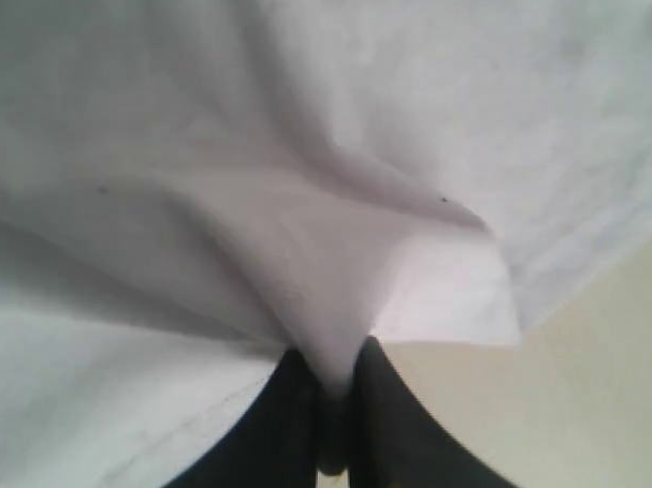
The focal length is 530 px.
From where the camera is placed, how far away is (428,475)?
0.223 feet

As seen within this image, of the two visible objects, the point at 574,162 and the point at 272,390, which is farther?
the point at 574,162

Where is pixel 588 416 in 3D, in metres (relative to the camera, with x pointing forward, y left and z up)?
(0.192, -0.094, -0.062)

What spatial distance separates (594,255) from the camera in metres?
0.183

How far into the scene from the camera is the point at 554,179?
0.584 feet

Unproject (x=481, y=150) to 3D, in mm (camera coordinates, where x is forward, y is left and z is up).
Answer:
(172, -51, 31)

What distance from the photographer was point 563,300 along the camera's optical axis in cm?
18.2

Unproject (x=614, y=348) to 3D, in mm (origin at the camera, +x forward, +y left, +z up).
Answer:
(190, -102, -37)

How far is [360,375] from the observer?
0.096 meters

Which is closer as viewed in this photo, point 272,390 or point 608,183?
point 272,390

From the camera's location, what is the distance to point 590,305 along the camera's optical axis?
0.188 meters

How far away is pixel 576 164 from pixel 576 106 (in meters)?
0.019

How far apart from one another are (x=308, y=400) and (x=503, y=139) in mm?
120

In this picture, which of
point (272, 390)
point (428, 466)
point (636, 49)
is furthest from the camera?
point (636, 49)

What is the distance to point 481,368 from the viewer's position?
188 mm

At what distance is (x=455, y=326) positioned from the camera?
0.181 meters

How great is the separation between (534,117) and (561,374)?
0.091 m

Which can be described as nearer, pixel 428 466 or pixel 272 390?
pixel 428 466

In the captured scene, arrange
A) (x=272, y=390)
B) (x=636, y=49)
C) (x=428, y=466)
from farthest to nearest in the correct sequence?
(x=636, y=49) → (x=272, y=390) → (x=428, y=466)

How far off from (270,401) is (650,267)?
6.24 inches

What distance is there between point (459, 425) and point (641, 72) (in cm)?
13.6

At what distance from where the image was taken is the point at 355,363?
0.102 m

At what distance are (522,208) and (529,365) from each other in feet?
0.184
